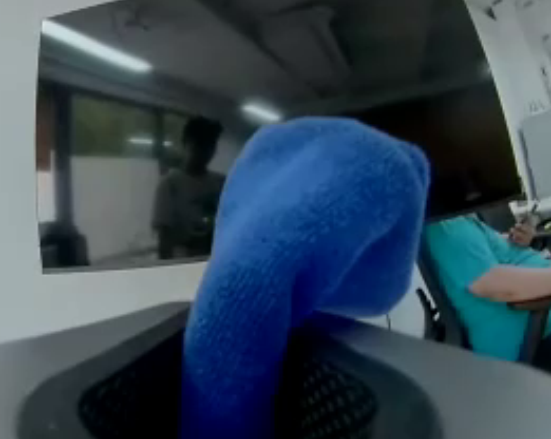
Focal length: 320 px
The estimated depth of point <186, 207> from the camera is 69 centimetres.
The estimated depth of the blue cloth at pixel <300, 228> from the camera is 9 centimetres.
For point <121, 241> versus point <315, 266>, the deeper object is point <121, 241>.
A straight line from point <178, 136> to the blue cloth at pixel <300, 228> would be 66 centimetres long.
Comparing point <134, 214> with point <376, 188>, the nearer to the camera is point <376, 188>.
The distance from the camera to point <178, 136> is 68 centimetres.
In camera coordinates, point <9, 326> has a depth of 85 centimetres.
